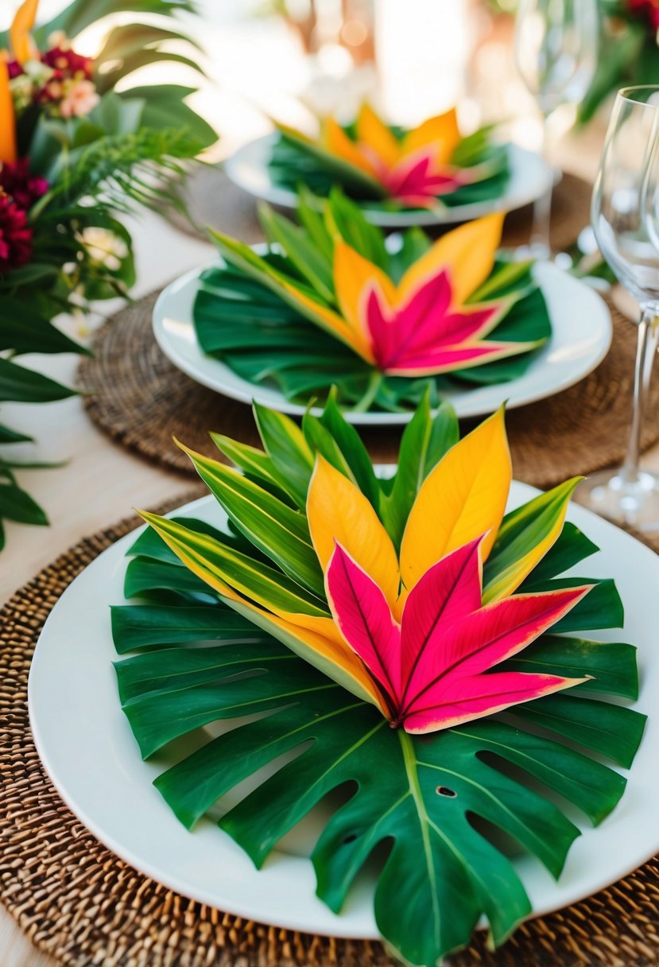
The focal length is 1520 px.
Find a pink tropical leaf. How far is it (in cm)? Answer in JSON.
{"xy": [443, 640], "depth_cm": 63.0}
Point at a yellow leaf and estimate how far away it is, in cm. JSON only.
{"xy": [285, 626], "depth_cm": 62.4}
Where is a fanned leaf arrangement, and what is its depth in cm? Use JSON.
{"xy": [368, 309], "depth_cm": 90.0}
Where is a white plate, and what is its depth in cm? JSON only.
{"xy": [536, 383], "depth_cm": 89.0}
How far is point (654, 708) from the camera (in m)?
0.649
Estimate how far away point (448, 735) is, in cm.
62.8
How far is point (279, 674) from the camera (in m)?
0.656
